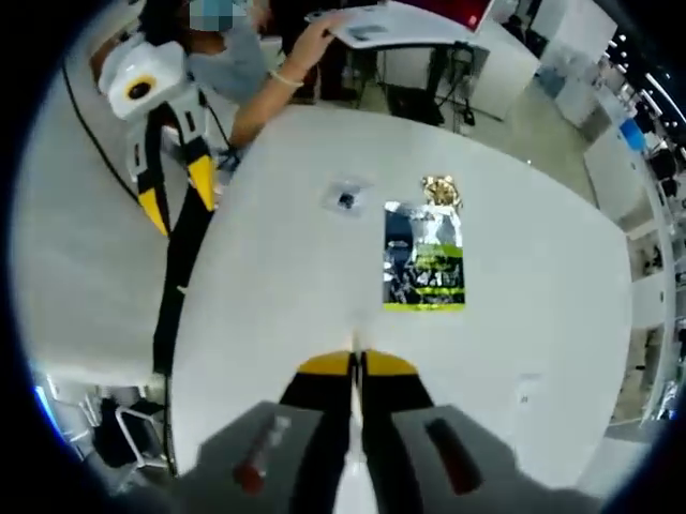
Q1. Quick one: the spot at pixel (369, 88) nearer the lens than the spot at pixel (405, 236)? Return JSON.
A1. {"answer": false}

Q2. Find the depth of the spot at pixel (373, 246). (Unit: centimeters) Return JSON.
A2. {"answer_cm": 31.6}

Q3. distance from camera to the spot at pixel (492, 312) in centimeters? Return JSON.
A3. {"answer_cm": 28.8}

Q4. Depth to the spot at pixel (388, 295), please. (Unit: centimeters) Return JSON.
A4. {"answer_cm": 29.6}

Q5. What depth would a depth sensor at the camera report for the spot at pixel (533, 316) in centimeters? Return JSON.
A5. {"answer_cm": 28.3}

